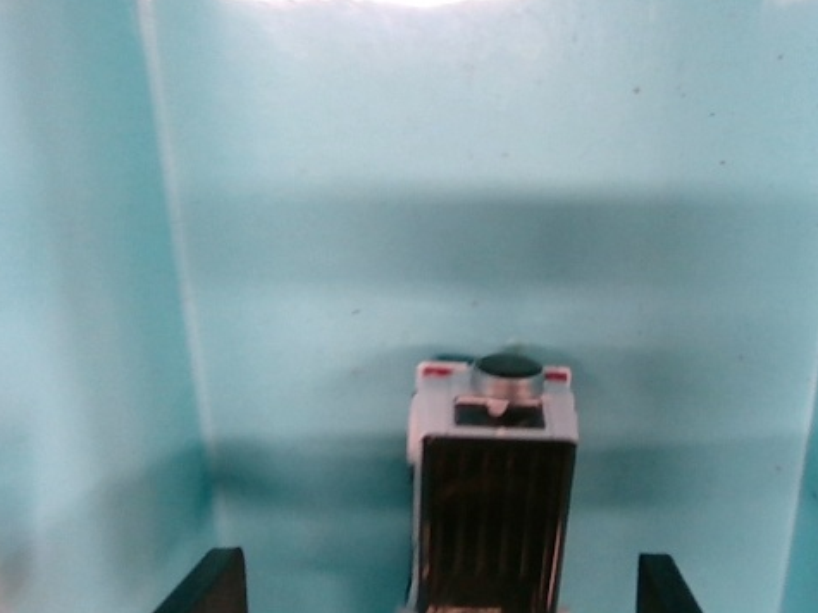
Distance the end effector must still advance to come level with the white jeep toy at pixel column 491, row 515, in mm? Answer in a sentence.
The axial distance from the jaws to the white jeep toy at pixel column 491, row 515 is 25 mm.
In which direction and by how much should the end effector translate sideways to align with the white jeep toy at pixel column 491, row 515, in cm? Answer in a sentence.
In the left-right direction, the white jeep toy at pixel column 491, row 515 is displaced from the claw by 1.1 cm right.
